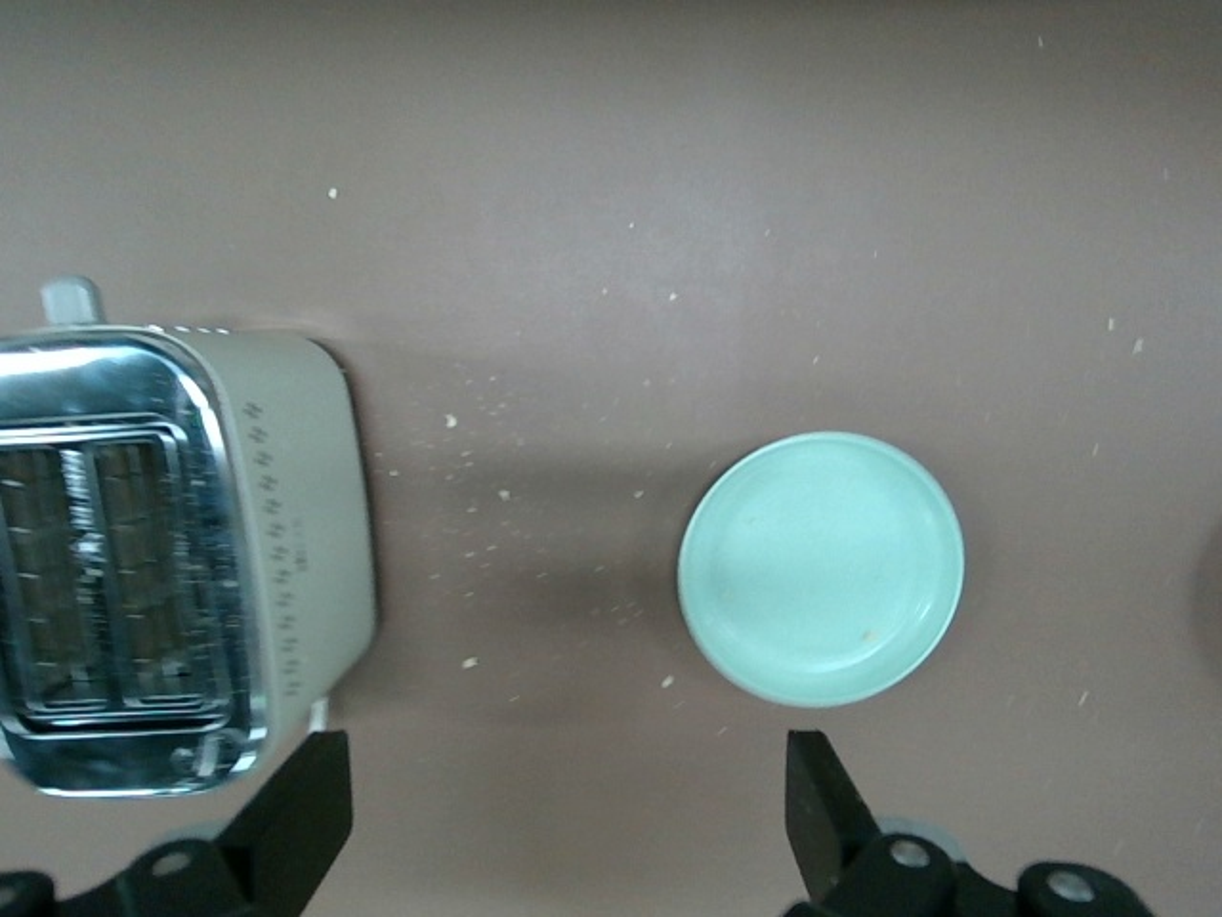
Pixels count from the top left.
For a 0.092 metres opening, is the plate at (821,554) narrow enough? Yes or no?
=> no
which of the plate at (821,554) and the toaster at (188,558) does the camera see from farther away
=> The plate is deeper.
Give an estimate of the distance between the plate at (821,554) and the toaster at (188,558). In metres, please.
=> Close to 0.401 metres.
